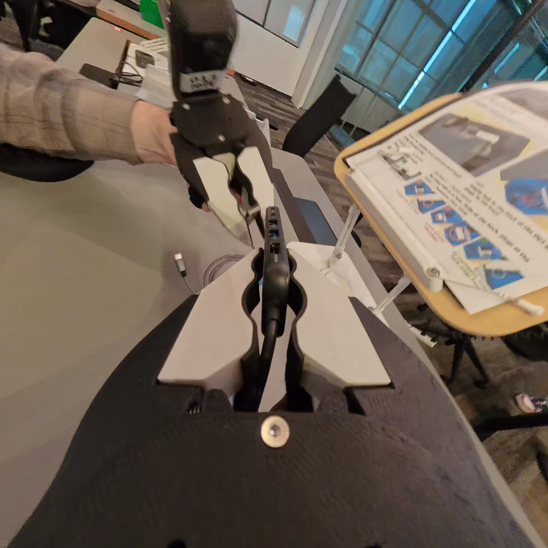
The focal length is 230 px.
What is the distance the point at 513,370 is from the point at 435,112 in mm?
2688

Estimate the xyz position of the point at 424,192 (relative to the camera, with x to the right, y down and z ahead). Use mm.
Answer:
(202, -109, 308)

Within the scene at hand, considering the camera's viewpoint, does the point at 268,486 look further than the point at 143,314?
No

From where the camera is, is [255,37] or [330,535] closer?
[330,535]

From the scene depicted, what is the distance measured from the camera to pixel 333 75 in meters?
4.369

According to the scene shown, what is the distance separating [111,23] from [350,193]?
180.2cm

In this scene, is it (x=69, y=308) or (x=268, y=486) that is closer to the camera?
(x=268, y=486)

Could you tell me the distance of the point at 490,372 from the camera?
1846mm

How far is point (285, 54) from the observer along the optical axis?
420.9cm

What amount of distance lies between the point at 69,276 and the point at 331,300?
314mm

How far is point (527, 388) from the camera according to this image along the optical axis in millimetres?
1915

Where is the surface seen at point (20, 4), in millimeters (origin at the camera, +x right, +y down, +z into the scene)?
(-1464, -1555, 1327)

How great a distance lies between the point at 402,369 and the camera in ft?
0.220

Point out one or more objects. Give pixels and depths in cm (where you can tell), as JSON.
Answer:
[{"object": "grey braided cable", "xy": [220, 267]}, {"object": "black hub", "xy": [274, 267], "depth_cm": 9.5}, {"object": "silver connector", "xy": [179, 263], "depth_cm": 33.6}, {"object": "grey table", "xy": [89, 267], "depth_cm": 28.3}, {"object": "plug", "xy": [252, 211], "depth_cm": 22.1}, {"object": "instruction board", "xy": [445, 207], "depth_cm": 28.9}]

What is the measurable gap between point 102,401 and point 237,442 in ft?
0.123

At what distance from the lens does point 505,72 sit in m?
3.504

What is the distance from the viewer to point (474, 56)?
468.7 centimetres

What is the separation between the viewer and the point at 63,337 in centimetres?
23.1
